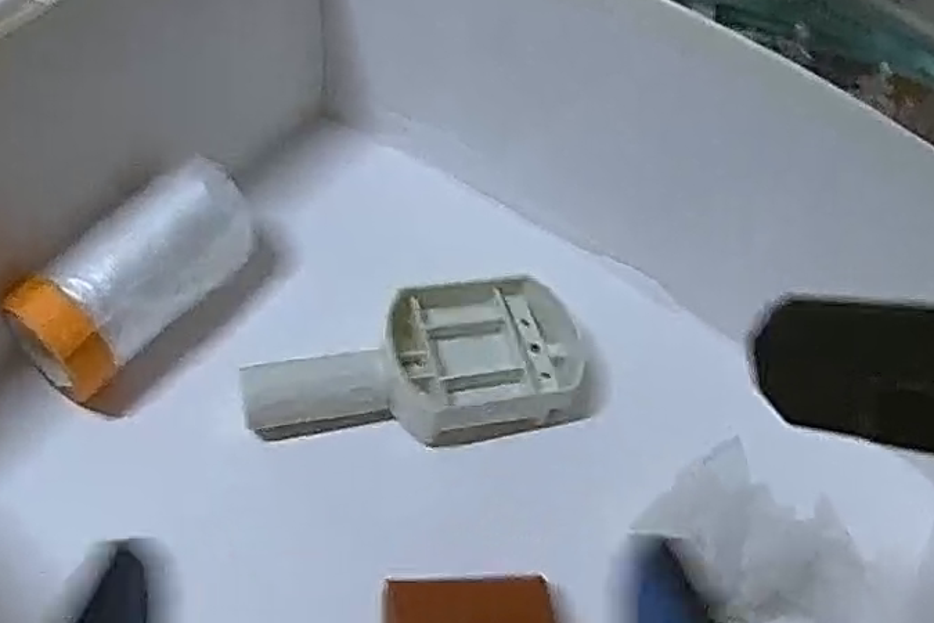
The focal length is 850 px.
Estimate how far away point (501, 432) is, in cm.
27.0
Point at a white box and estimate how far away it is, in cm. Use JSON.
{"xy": [429, 96], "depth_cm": 30.6}
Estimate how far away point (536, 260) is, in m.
0.31
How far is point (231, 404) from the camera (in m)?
0.27
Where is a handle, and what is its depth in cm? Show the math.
Location: (328, 389)
Edge pixels: (244, 405), (388, 385)
Size in the image = sqrt((388 - 244)^2 + (405 - 385)^2) = 145 px
Actual size ≈ 4.4 cm
Depth = focal length * actual size / size in the image = 850 * 4.4 / 145 = 25.8 cm
